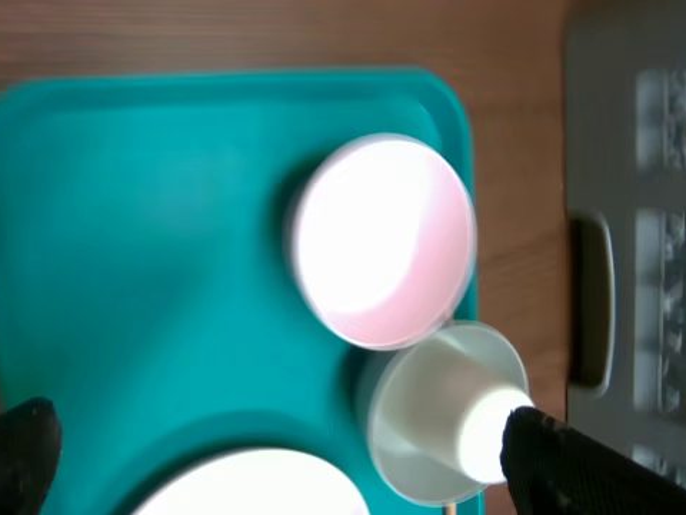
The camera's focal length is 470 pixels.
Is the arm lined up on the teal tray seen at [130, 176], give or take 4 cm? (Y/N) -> N
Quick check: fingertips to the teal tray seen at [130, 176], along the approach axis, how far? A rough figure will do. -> Around 17 cm
